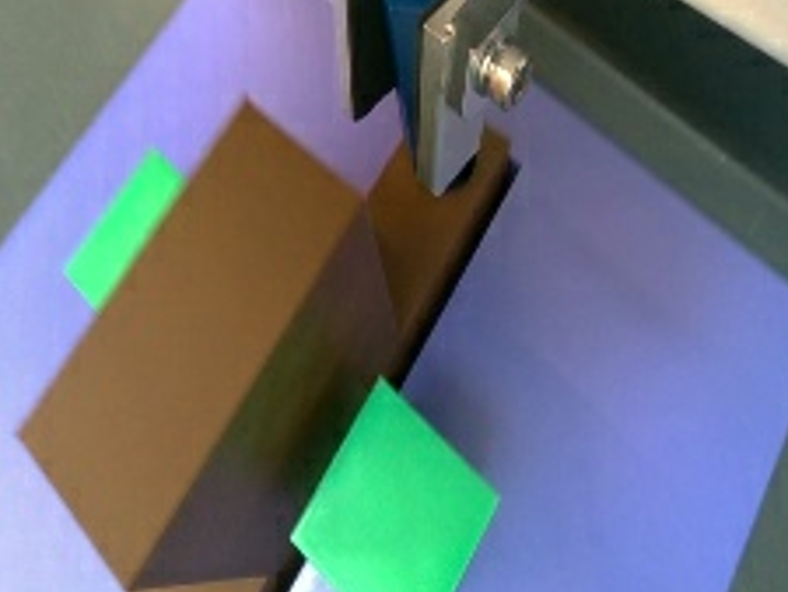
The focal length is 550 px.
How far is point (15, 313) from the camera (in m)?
0.179
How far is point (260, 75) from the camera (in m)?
0.199
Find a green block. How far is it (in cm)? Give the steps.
Position in the image: (397, 523)
Edge pixels: (319, 484), (467, 565)
Span in pixels = √((467 - 319)² + (565 - 484)²) = 169 px
Actual span ≈ 3.1 cm
Distance = focal length × actual span / span in pixels = 550 × 3.1 / 169 = 10.1 cm
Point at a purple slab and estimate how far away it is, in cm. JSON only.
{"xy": [628, 380], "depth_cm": 16.5}
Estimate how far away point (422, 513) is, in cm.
10.7
